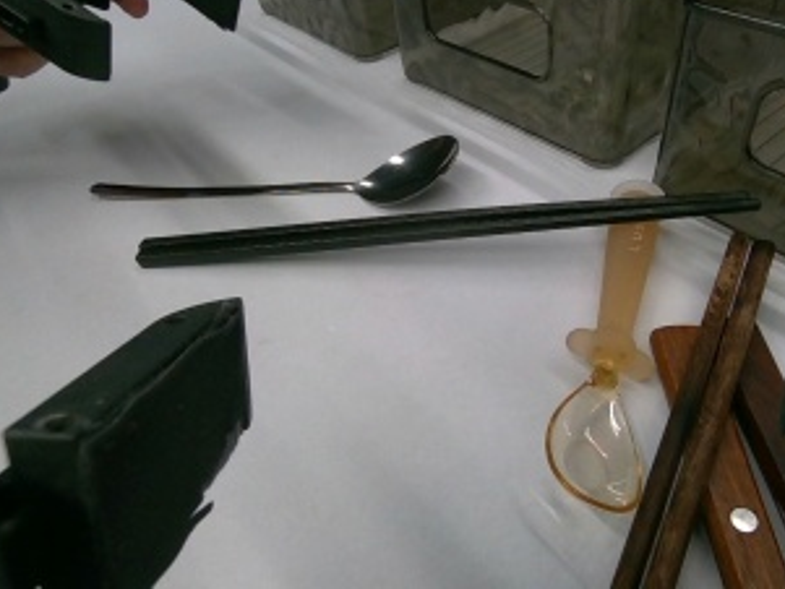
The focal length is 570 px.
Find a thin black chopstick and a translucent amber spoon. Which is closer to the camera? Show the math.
Thin black chopstick: at (243, 243), depth ≈ 22.7 cm
Translucent amber spoon: at (593, 452), depth ≈ 15.7 cm
Compare the depths: 15.7 < 22.7
Answer: translucent amber spoon
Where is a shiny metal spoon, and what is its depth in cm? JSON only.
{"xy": [408, 173], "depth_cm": 23.8}
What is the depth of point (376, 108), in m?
0.31
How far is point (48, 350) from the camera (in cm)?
20.9
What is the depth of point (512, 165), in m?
0.26
